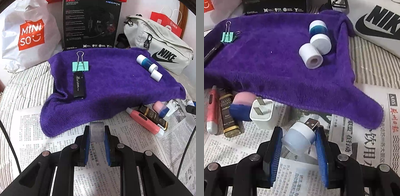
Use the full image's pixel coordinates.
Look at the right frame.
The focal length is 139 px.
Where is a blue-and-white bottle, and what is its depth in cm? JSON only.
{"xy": [318, 28], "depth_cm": 22.9}
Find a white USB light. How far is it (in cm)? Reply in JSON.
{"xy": [299, 137], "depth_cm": 11.0}
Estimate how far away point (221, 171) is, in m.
0.07
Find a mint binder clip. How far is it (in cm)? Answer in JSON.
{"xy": [227, 37], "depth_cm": 29.0}
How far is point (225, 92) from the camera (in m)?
0.19
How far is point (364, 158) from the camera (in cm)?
13.5
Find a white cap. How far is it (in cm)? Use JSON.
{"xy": [311, 55], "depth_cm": 19.5}
